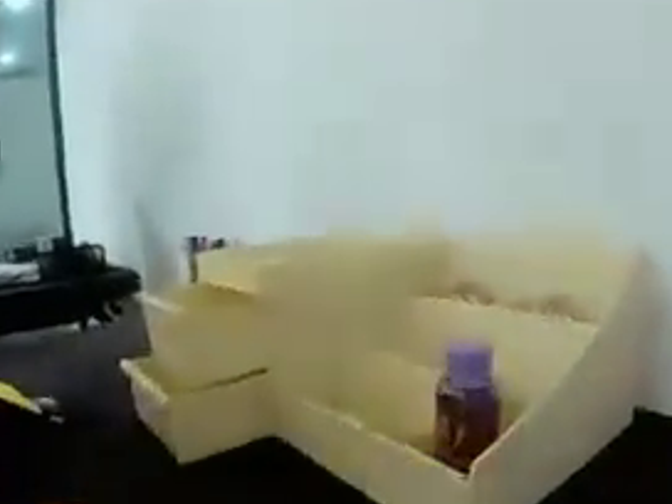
Question: Estimate depth: the small purple cosmetic bottle seen at (468, 399). In m, please.
Answer: 0.276 m

Question: camera distance: the spot at (648, 357) less than the spot at (379, 453)?
Answer: no

Question: Measure the straight-line distance from the small purple cosmetic bottle seen at (468, 399) to the spot at (137, 105). In m, please.
Answer: 1.329 m

Question: Am I right that the spot at (137, 105) is closer to the camera than the spot at (324, 40), or not?
Answer: no

Question: From where the camera stands, is the spot at (337, 90) or the spot at (144, 122) closer?
Answer: the spot at (337, 90)

